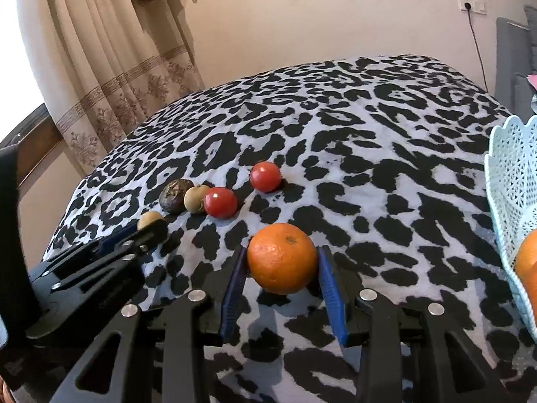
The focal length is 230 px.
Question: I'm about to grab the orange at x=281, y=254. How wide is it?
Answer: 1.4 in

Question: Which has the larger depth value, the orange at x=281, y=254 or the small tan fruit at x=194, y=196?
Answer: the small tan fruit

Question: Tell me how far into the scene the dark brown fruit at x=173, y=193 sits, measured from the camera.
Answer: 8.3 in

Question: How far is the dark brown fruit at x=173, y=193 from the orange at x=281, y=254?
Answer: 6.0 in

